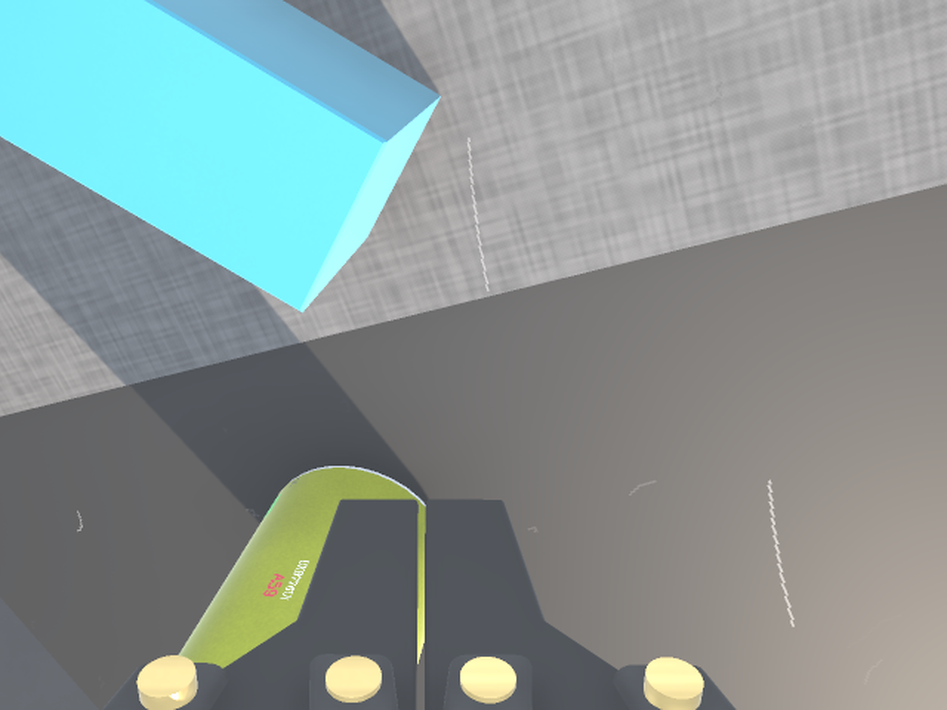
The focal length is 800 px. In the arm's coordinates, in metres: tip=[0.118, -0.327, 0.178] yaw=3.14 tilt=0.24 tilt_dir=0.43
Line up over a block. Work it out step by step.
Block: at (178, 114)
Going straight down, the gripper lands at: (518, 251)
Offset right in the image ≈ -0.056 m
Offset up in the image ≈ 0.037 m
Image right, in the arm's axes = (cos(yaw), sin(yaw)) = (cos(3.14), sin(3.14)) = (-1.000, 0.002)
Image up, in the arm's axes = (-sin(yaw), cos(yaw)) = (-0.002, -1.000)
Move = offset right * image right + offset up * image up = -0.056 * (-1.000, 0.002) + 0.037 * (-0.002, -1.000) = (0.056, -0.037) m
Goal = tip + move = (0.118, -0.327) + (0.056, -0.037) = (0.174, -0.364) m
Distance to move = sqrt(0.056^2 + (-0.037)^2) = 0.067 m
Lined up before the move (within 0.02 m)? 0.067 >= 0.02, so no
